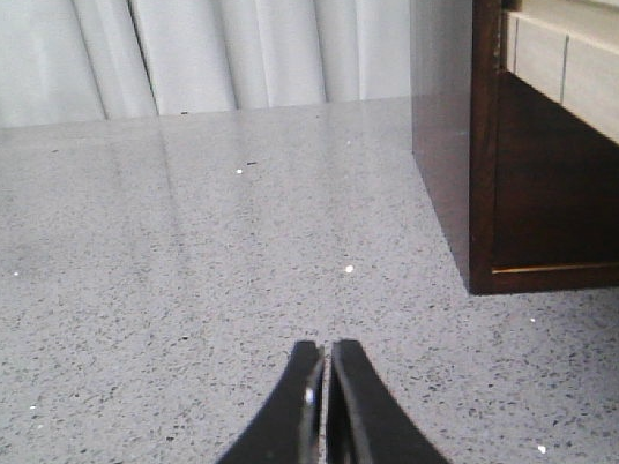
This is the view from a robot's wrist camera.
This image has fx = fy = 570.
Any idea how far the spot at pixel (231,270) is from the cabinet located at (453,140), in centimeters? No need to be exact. Around 15 centimeters.
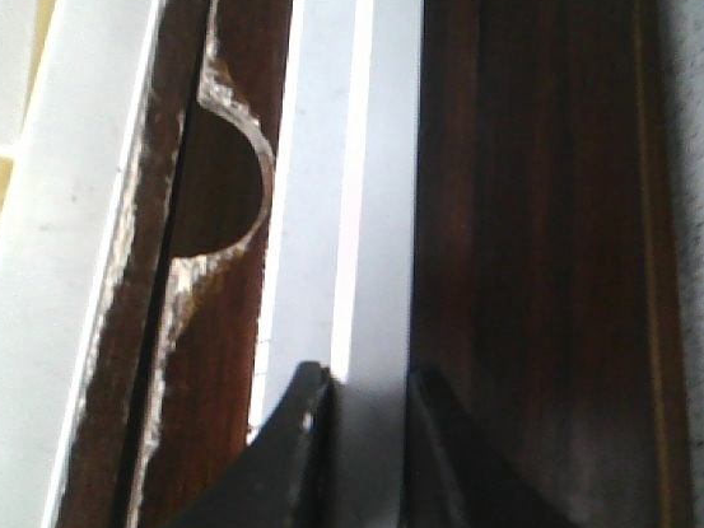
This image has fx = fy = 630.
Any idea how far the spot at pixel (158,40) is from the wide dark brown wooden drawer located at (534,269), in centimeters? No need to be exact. Around 14 centimeters.
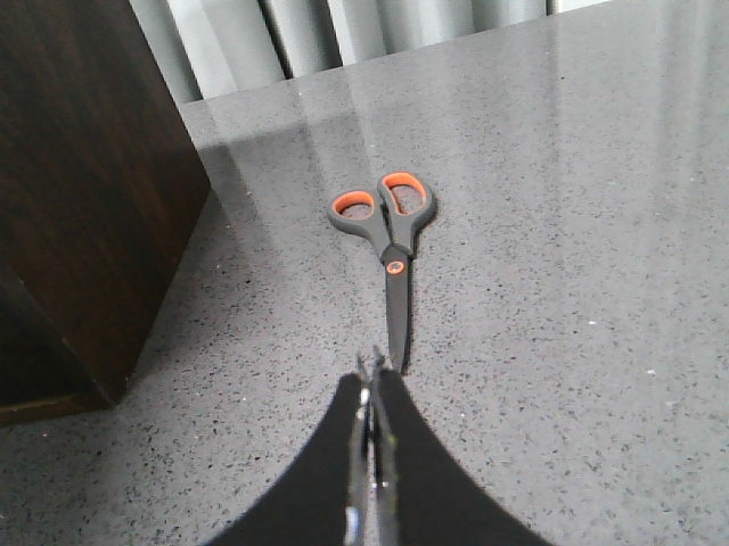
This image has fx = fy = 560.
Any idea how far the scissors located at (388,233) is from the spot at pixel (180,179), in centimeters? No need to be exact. Around 18 centimeters.
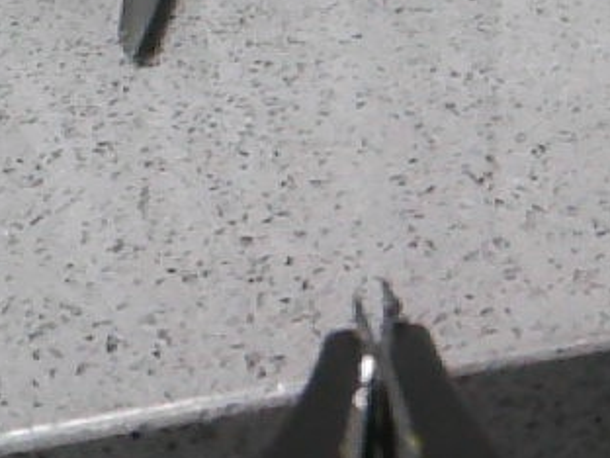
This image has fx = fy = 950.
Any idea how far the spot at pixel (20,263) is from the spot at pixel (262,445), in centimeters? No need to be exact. Around 7 centimeters.
